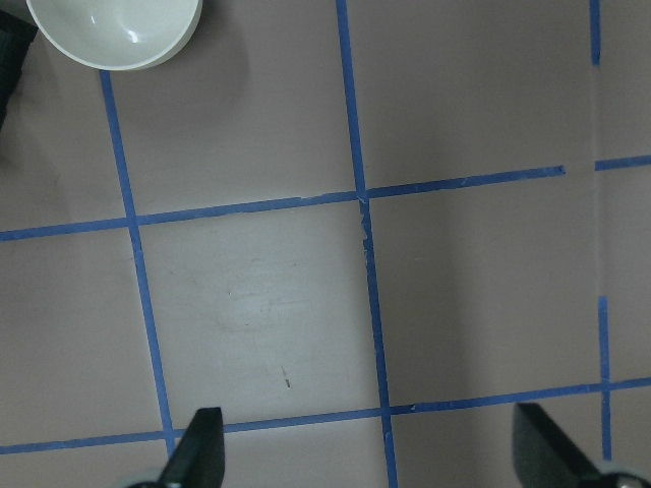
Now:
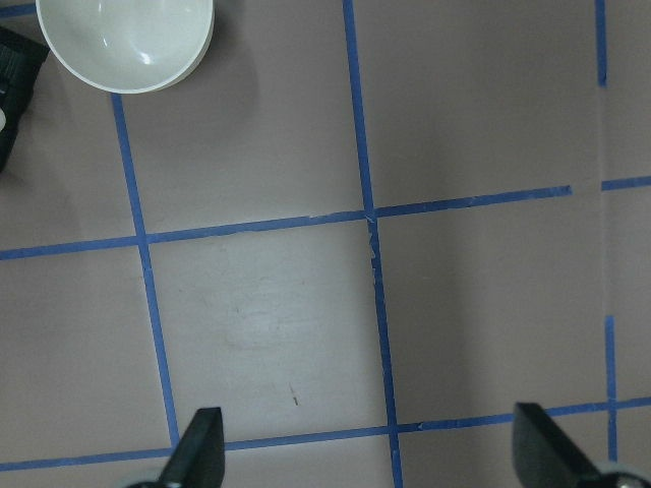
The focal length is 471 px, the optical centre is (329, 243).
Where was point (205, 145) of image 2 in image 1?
[196, 125]
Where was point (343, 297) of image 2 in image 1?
[335, 279]
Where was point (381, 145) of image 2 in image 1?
[373, 125]
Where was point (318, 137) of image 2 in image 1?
[309, 117]
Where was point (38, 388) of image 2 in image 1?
[28, 372]
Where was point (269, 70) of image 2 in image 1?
[259, 49]
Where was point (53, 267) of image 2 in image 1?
[43, 250]
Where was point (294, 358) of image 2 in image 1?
[286, 340]
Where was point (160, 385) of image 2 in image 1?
[151, 368]
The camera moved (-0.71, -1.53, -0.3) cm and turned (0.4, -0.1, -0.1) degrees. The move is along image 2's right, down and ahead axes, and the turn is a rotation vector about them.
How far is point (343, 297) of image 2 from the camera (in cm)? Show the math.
Match in image 1: (335, 279)
Lens distortion: small
Without the rotation = (335, 279) rotated by (-0.4, 0.1, 0.1) degrees = (336, 282)
Shift in y = 282 - 297 = -15 px
Pixels from centre = 282 - 243 = 39 px
Depth = (focal length * move down - pixels from centre * move ahead) / shift = (471 * (-1.53) - 39 * (-0.3)) / (-15) = (-720.63 - (-11.7)) / (-15) = -708.93 / (-15) = 47.3 cm
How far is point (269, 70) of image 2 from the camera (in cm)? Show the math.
Match in image 1: (259, 49)
Lens distortion: small
Without the rotation = (259, 49) rotated by (-0.4, 0.1, 0.1) degrees = (260, 53)
Shift in y = 53 - 70 = -17 px
Pixels from centre = 53 - 243 = -190 px
Depth = (focal length * move down - pixels from centre * move ahead) / shift = (471 * (-1.53) - (-190) * (-0.3)) / (-17) = (-720.63 - 57) / (-17) = -777.63 / (-17) = 45.7 cm
